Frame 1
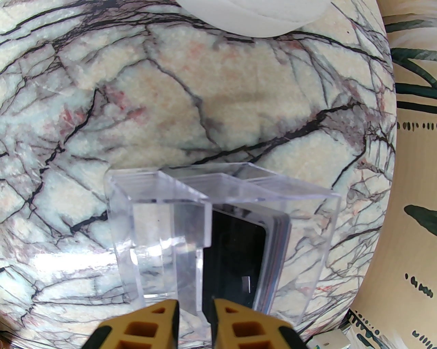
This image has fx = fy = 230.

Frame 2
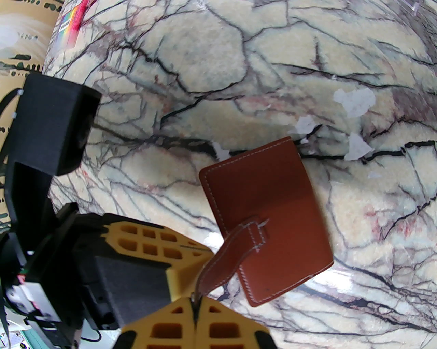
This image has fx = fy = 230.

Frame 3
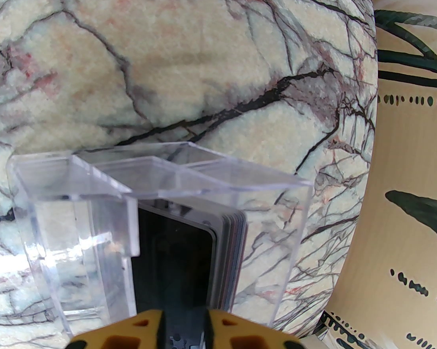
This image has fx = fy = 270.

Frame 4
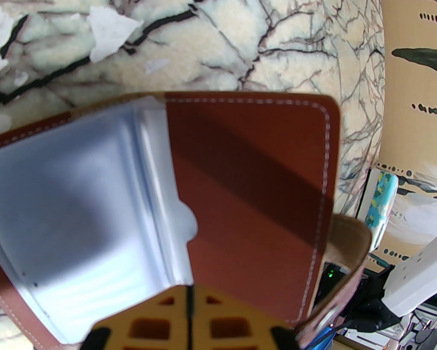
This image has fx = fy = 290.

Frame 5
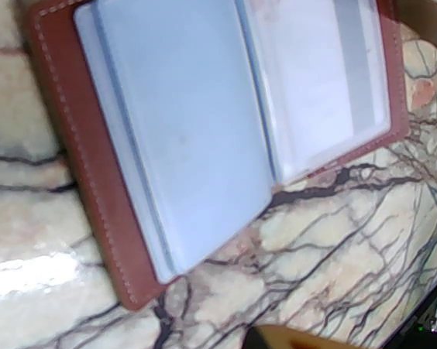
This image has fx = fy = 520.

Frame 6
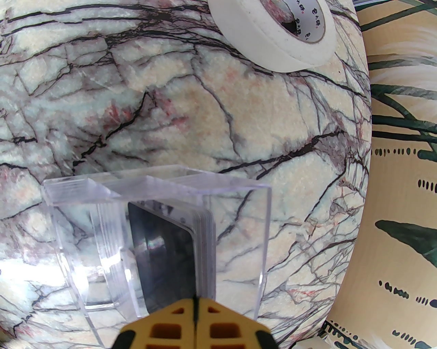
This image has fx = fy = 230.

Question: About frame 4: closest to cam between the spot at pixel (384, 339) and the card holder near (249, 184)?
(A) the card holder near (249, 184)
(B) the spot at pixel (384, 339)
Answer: A

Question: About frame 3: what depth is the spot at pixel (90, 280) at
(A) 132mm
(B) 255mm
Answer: A

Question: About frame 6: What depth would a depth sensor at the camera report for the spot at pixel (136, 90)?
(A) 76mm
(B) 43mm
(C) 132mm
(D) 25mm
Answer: C

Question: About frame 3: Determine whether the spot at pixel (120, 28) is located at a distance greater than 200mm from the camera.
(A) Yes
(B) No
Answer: B

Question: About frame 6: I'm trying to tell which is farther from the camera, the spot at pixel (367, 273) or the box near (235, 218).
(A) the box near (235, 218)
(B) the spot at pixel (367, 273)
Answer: B

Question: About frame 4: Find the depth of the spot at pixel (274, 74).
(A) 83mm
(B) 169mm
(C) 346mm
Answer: B

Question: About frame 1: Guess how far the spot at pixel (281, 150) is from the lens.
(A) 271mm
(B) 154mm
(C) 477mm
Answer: B

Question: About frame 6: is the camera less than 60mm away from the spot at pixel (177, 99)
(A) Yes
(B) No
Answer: B

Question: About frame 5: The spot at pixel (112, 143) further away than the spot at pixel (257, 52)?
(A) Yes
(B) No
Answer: B

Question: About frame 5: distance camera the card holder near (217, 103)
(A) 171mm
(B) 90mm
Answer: A

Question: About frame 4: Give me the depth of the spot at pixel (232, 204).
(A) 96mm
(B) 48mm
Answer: A

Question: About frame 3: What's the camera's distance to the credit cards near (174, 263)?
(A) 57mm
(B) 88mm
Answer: B

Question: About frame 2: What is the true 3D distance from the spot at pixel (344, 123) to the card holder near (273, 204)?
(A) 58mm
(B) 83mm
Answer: B

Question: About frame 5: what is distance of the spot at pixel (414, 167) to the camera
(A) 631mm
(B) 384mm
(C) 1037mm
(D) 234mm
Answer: B

